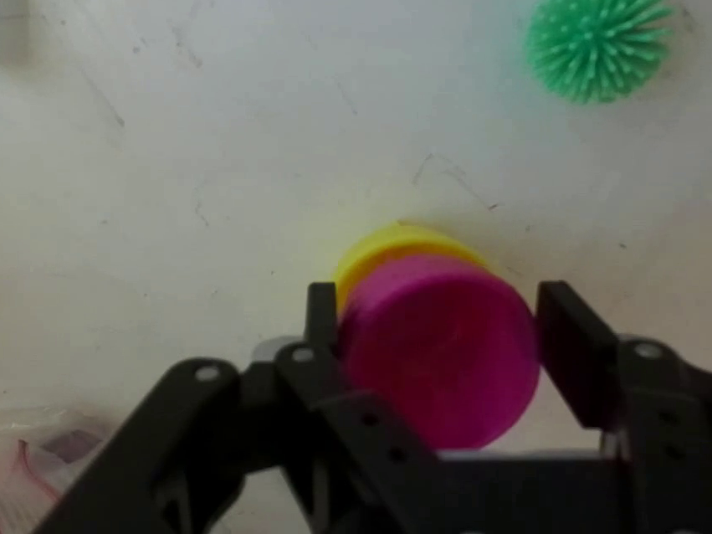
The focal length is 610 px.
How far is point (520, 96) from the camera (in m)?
0.201
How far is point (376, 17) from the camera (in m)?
0.186
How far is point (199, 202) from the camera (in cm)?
20.5
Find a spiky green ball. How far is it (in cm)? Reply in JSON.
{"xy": [598, 33], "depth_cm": 17.2}
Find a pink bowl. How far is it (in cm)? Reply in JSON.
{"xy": [445, 332], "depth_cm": 18.1}
